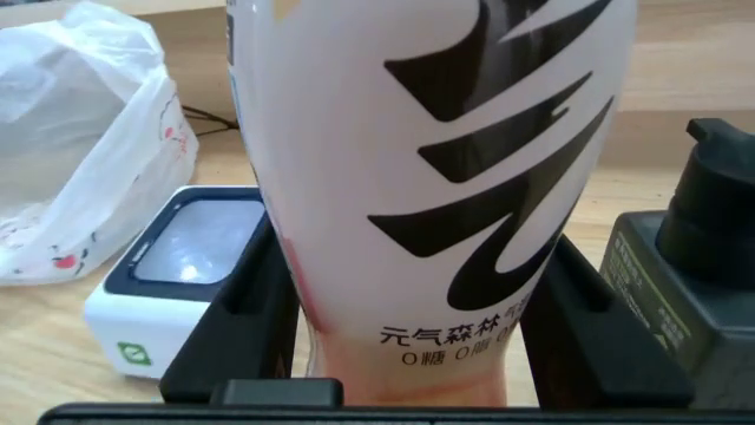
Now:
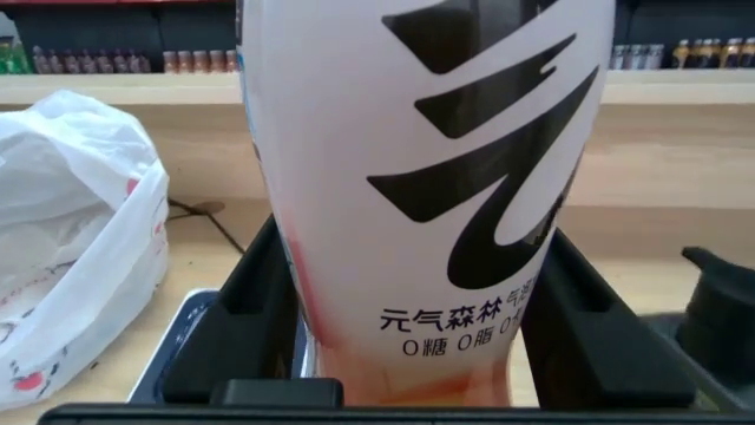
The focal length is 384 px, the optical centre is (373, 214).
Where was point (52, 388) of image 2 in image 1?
[86, 269]
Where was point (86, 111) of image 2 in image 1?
[103, 20]
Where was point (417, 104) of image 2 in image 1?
moved
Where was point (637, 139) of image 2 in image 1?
[750, 9]
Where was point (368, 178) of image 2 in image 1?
moved
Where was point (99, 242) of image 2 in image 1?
[105, 142]
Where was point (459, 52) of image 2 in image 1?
on the gripper
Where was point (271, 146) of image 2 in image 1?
moved
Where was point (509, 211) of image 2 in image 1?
moved
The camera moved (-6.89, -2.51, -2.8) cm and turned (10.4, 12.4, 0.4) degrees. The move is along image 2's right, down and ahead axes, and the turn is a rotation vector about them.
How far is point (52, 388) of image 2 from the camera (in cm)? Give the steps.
In image 1: (86, 269)
Lens distortion: small
With the camera's turn undone = (86, 269) rotated by (-10.4, -12.4, -0.4) degrees = (-92, 368)
Parallax in x = -92 − 52 = -144 px
Pixels from centre = -92 − 373 = -465 px
Depth = (focal length × move right − pixels from centre × move ahead) / parallax = (384 × (-6.89) − (-465) × (-2.8)) / (-144) = (-2645.76 − 1302) / (-144) = -3947.76 / (-144) = 27.4 cm
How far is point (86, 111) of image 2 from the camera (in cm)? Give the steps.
In image 1: (103, 20)
Lens distortion: small
With the camera's turn undone = (103, 20) rotated by (-10.4, -12.4, -0.4) degrees = (-17, 75)
Parallax in x = -17 − 86 = -103 px
Pixels from centre = -17 − 373 = -390 px
Depth = (focal length × move right − pixels from centre × move ahead) / parallax = (384 × (-6.89) − (-390) × (-2.8)) / (-103) = (-2645.76 − 1092) / (-103) = -3737.76 / (-103) = 36.3 cm
